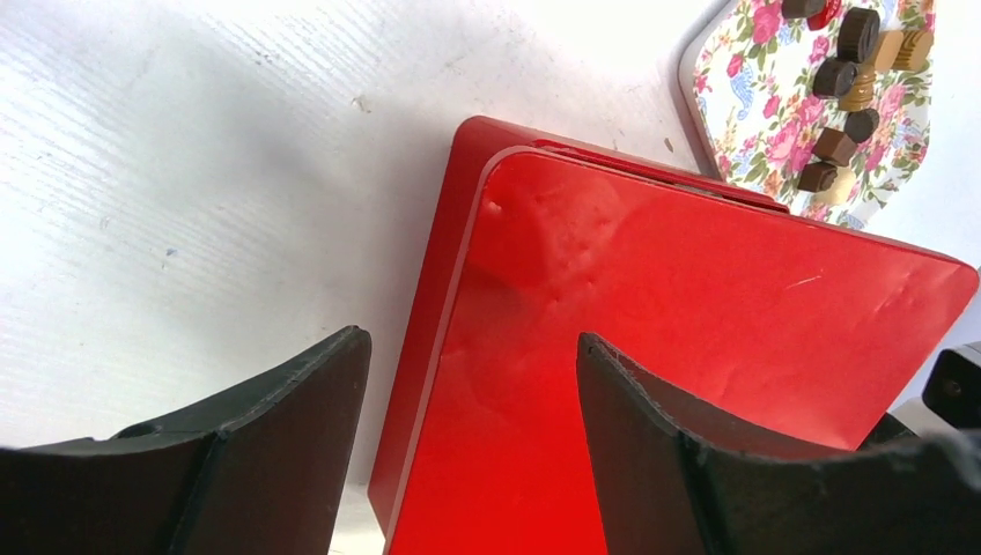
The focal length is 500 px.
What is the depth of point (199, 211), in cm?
19.7
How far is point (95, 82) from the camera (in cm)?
16.5
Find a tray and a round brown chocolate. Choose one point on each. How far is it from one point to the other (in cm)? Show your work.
Tray: at (754, 57), depth ≈ 30.7 cm
Round brown chocolate: at (835, 75), depth ≈ 33.5 cm
Difference across the image ≈ 7.0 cm
Depth difference = 33.5 − 30.7 = 2.8 cm
Straight-line distance = √(difference across the image² + depth difference²) = √(7.0² + 2.8²) = 7.5 cm
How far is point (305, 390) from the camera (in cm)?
10.0
